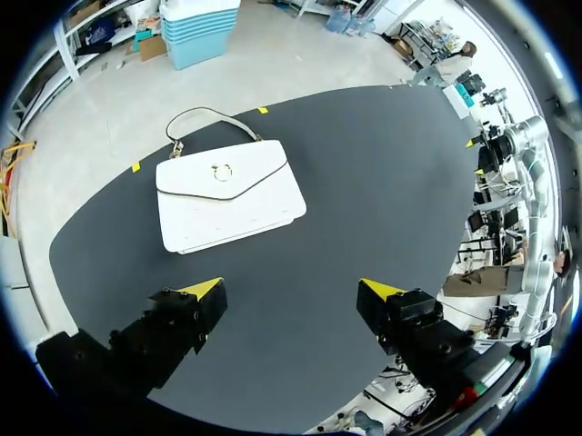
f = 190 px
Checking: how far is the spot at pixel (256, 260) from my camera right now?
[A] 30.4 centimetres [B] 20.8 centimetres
A
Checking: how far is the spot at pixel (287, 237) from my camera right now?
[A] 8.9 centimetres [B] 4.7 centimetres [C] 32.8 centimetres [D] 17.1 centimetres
C
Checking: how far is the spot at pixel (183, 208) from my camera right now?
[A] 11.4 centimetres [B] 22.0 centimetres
B
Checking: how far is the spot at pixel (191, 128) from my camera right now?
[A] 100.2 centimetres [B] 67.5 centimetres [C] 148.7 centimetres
A
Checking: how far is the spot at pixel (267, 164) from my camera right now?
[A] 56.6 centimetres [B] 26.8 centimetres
B
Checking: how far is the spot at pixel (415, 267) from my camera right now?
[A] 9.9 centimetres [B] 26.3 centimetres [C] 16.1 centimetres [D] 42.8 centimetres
D
